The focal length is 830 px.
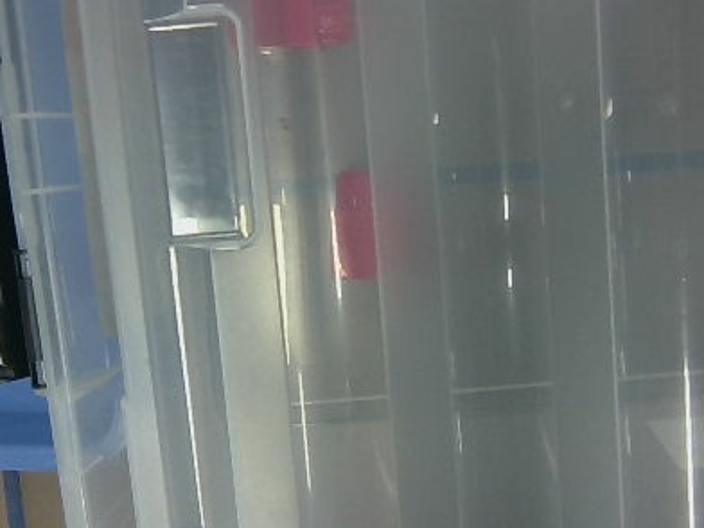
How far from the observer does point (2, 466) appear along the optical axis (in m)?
0.483

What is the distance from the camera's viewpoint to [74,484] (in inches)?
12.84

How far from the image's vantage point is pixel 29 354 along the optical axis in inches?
13.07

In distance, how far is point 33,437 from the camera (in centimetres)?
48.5

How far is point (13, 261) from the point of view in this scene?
0.341 meters

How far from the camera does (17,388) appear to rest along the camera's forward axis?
1.631 feet

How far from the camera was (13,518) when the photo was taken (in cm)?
51.1
